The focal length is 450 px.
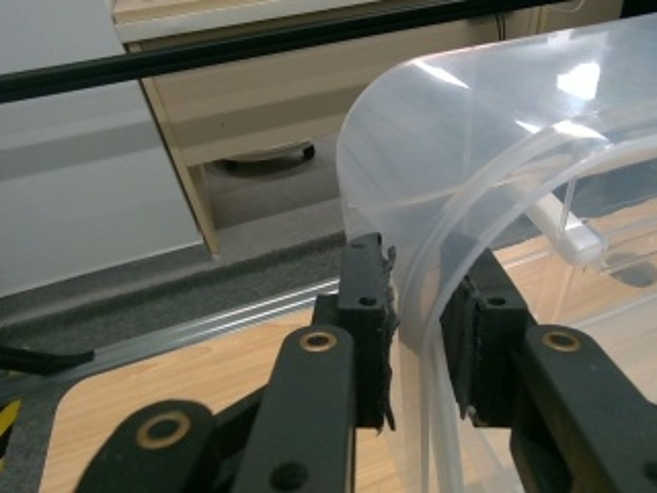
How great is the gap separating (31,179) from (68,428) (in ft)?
3.434

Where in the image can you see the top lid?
(462, 114)

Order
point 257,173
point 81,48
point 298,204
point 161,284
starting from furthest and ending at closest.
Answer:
1. point 257,173
2. point 298,204
3. point 161,284
4. point 81,48

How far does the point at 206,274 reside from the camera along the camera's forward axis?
146.2cm

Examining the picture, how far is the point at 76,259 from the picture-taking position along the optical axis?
1.391 m

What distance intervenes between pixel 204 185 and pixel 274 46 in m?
0.981

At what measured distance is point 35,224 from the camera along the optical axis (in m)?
1.290

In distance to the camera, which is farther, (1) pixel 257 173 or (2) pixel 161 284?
(1) pixel 257 173

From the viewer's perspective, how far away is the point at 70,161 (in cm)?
121.5

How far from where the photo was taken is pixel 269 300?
132.8 cm

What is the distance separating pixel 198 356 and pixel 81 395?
0.102m

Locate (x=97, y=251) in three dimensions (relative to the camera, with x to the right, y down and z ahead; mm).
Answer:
(-687, 16, 1391)

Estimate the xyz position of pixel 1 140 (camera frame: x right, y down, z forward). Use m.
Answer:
(-0.788, -0.256, 1.142)

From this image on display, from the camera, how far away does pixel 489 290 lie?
0.261ft

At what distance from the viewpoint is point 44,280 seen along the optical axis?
140.0cm

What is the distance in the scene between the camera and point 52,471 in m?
0.358

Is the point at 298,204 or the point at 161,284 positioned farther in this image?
the point at 298,204

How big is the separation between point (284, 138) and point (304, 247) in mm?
360
